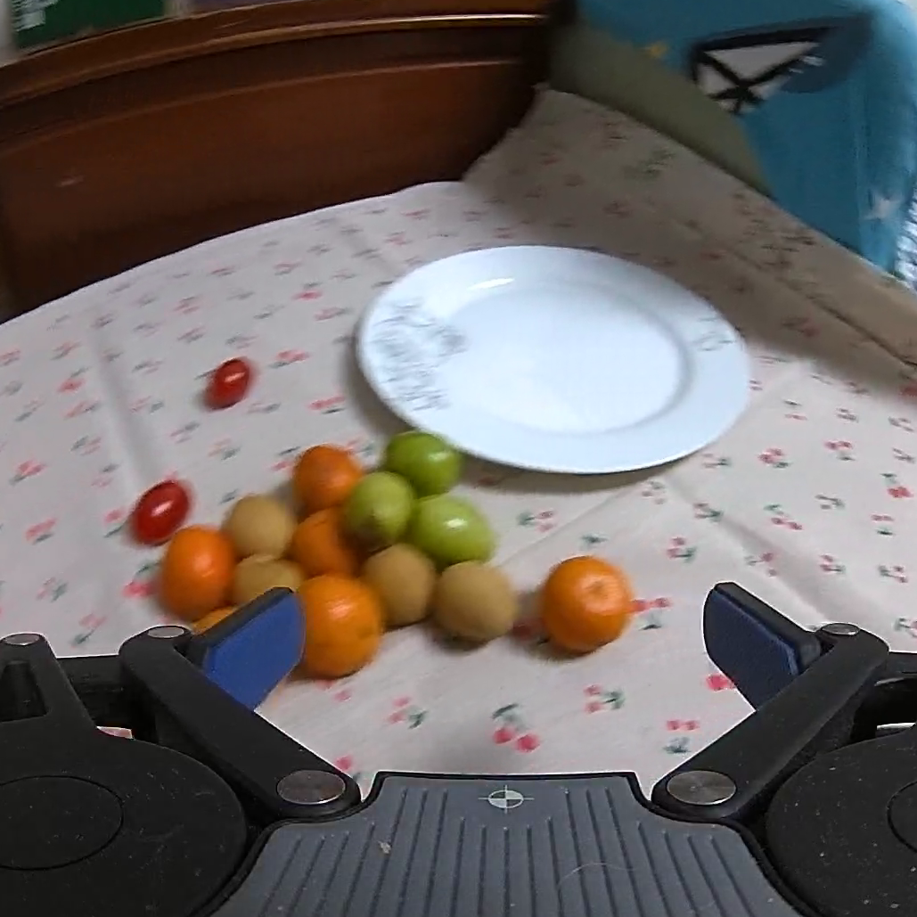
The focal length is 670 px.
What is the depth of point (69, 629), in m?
0.209
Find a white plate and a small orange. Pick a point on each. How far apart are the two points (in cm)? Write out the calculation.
White plate: at (538, 358), depth ≈ 35.2 cm
Small orange: at (325, 475), depth ≈ 25.3 cm
Difference across the image ≈ 10.4 cm
Depth difference = 35.2 − 25.3 = 9.9 cm
Straight-line distance = √(difference across the image² + depth difference²) = √(10.4² + 9.9²) = 14.4 cm
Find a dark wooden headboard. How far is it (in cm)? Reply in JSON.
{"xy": [122, 149], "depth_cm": 38.0}
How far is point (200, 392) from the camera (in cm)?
31.6
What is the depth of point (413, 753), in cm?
19.5
